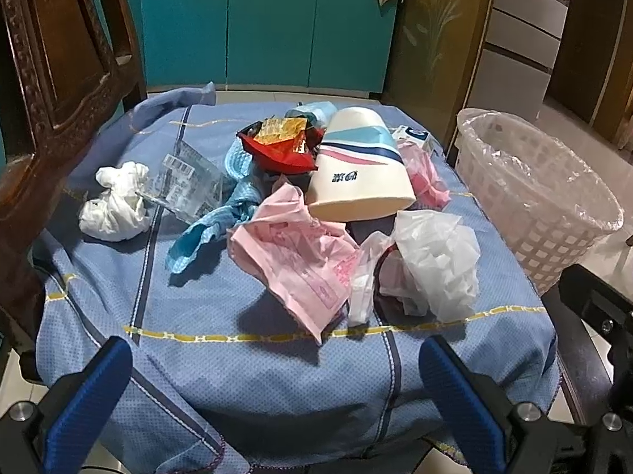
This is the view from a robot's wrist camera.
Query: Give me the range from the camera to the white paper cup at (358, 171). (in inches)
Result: 10.0 in.
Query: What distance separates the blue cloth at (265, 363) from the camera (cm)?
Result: 19.9 cm.
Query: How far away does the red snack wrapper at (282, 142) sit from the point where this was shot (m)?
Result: 0.276 m.
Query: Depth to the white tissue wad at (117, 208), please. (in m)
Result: 0.245 m.
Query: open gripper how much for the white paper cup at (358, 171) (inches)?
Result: 2.9 in.
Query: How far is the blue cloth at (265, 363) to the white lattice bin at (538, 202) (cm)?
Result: 30.9 cm.
